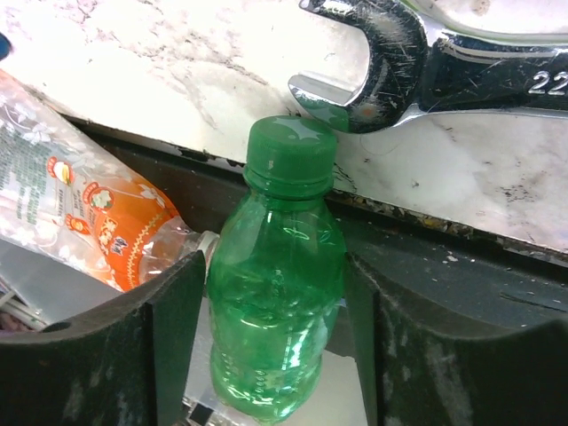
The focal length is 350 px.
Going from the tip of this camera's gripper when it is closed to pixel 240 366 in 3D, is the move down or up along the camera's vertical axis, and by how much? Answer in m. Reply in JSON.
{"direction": "down", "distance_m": 0.047}

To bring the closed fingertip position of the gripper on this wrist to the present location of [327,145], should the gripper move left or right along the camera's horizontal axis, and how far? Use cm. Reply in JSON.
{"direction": "right", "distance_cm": 1.9}

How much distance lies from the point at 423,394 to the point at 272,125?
8.6cm

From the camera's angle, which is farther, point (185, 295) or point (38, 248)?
point (38, 248)

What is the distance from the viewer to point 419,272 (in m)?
0.15

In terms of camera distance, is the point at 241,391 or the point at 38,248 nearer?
the point at 241,391

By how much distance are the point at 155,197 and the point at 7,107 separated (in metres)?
0.09

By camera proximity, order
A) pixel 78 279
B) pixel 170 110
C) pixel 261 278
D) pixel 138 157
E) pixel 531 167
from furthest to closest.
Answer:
pixel 78 279 → pixel 138 157 → pixel 170 110 → pixel 261 278 → pixel 531 167

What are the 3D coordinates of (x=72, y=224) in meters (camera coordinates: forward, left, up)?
(0.179, 0.111, -0.005)

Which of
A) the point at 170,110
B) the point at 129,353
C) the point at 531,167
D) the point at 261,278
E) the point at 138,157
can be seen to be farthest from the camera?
the point at 138,157

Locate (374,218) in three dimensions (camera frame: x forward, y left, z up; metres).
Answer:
(0.147, -0.037, -0.001)

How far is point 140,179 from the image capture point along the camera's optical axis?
174 mm

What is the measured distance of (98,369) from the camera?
66 millimetres

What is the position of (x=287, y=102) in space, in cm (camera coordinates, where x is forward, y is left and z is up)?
(12.6, 0.0, 4.1)

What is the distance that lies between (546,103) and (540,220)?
0.146 ft

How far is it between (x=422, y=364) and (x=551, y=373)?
0.03 metres

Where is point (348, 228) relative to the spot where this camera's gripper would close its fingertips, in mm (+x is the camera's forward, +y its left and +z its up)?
(6, -33, 14)

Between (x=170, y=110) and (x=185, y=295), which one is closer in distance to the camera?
(x=185, y=295)

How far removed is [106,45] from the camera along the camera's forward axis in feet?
0.48

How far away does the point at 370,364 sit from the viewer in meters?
0.10

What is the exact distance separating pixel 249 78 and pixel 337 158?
4.4 cm

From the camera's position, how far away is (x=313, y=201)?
0.401 feet

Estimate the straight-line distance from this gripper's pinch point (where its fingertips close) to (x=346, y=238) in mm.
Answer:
36

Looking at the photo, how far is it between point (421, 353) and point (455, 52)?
0.07 m

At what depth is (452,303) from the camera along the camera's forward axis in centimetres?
15.7

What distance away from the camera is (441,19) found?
8.8 centimetres

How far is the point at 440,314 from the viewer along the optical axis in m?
0.08
